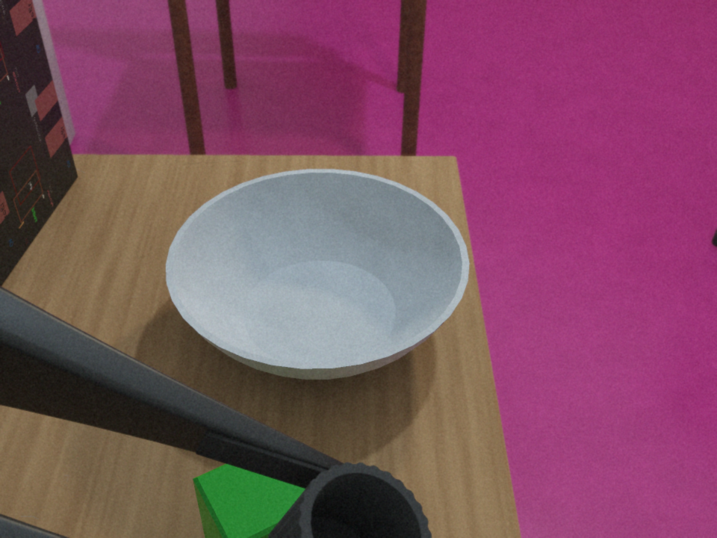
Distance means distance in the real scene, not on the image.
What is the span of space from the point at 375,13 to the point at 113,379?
81.13 inches

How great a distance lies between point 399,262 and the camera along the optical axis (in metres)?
0.401

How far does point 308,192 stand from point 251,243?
1.52 inches

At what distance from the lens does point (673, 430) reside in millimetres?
1146

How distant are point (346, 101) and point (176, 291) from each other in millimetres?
1494

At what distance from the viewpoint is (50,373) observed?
0.583 feet

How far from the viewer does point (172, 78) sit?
6.107ft

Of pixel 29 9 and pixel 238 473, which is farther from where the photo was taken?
pixel 29 9

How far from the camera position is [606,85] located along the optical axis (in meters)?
1.860

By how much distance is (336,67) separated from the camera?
75.06 inches

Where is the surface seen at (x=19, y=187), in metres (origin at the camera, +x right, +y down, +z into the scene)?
(-0.167, -0.040, 0.408)

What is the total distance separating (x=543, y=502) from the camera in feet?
3.476

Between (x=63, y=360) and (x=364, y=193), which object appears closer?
(x=63, y=360)

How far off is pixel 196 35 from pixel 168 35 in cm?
6.7

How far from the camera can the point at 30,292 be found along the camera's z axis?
40.0cm

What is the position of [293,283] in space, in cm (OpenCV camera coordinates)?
(-3.1, 0.7, 40.1)

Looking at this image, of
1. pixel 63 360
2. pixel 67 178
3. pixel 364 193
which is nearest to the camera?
pixel 63 360

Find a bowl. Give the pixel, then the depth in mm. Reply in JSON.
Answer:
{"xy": [317, 272], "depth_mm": 407}
